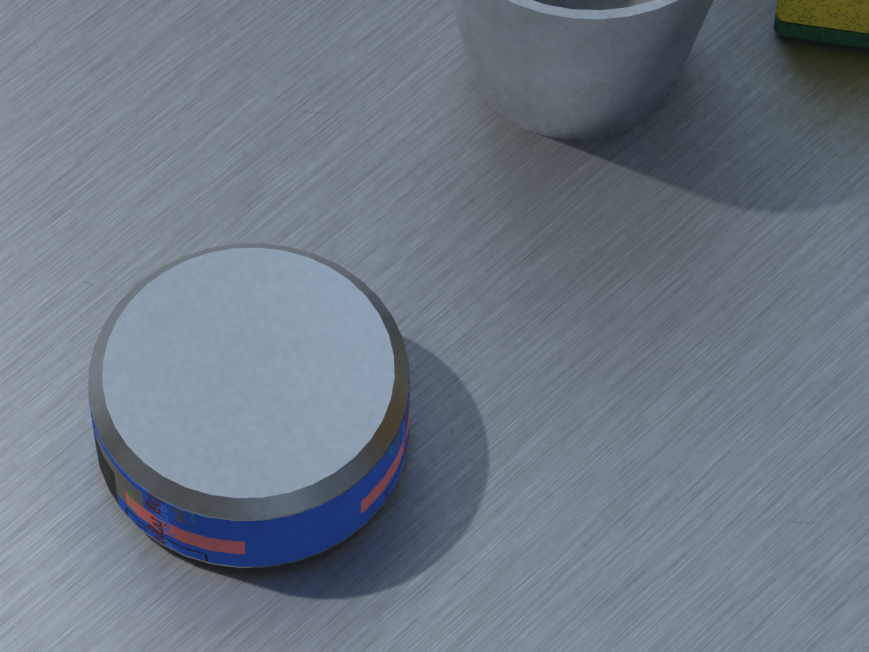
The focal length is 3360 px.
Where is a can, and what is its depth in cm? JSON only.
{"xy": [250, 405], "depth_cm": 87.8}
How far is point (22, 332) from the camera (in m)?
0.930
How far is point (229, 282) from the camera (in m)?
0.898
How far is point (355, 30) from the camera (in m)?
0.986
